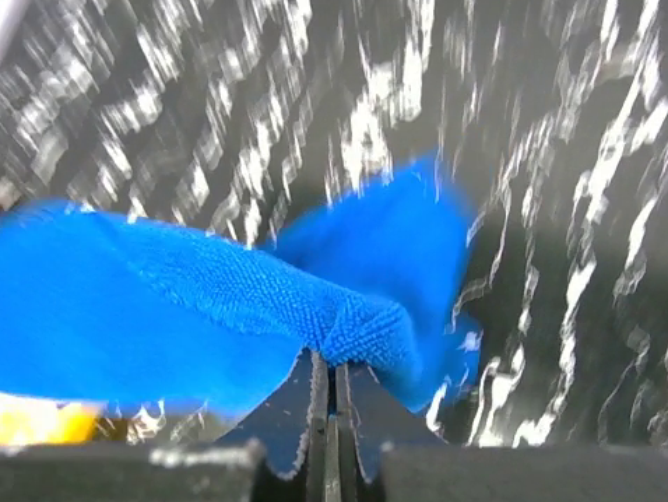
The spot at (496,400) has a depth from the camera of 0.438 meters.
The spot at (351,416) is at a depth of 0.089 meters.
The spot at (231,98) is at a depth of 0.578 meters.
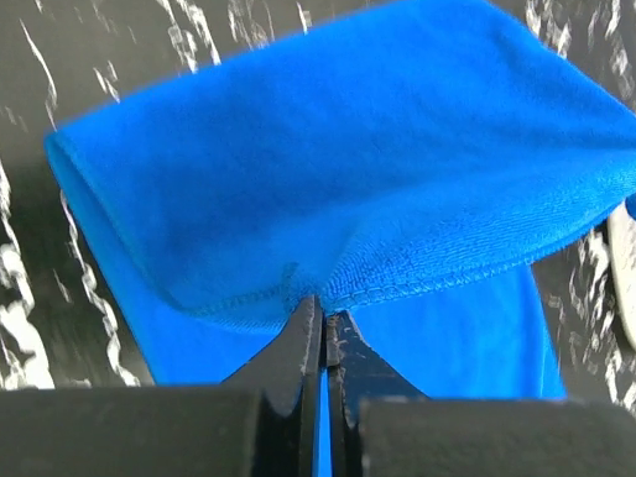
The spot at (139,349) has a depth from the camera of 0.259 meters.
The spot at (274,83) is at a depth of 0.287 meters.
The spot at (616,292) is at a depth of 0.439 meters.
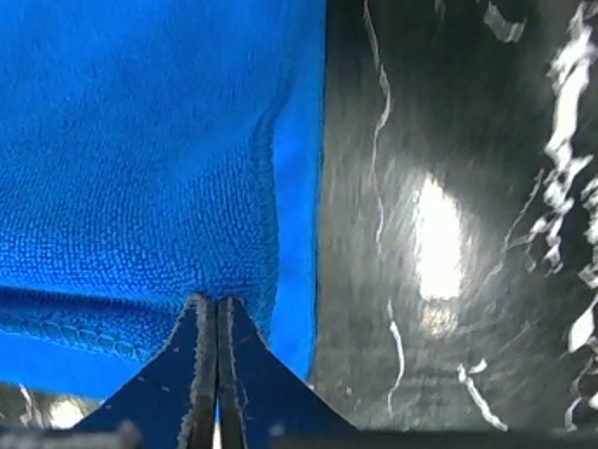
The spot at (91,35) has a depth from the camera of 0.213 meters.
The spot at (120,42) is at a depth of 0.211 meters.
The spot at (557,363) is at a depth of 0.270 meters.
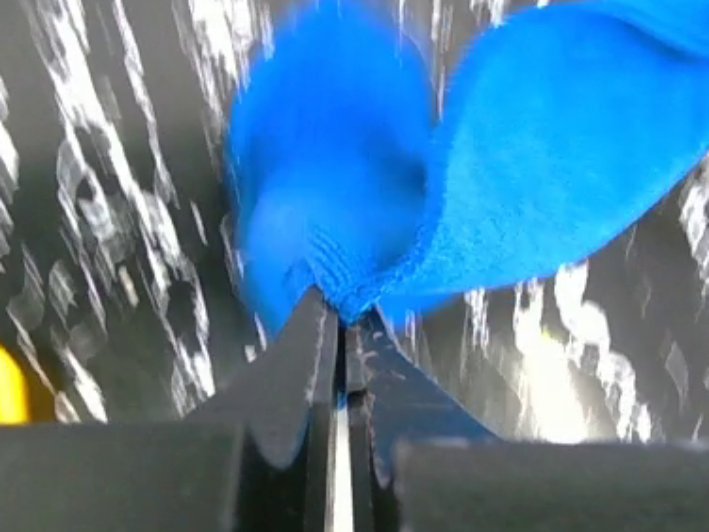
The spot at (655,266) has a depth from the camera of 0.534 meters.
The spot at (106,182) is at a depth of 0.463 meters.
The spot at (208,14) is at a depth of 0.499 meters.
